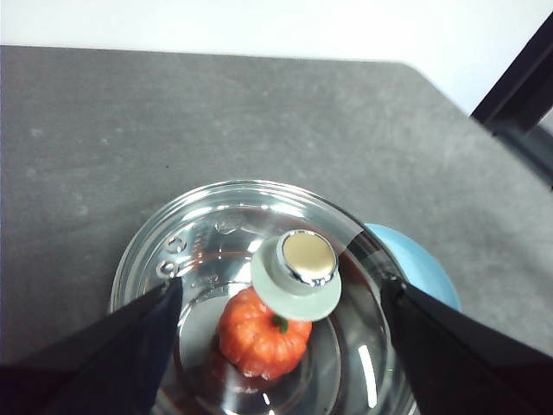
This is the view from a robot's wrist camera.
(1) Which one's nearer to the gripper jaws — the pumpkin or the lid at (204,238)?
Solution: The pumpkin
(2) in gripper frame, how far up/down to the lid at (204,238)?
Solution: Down 84 mm
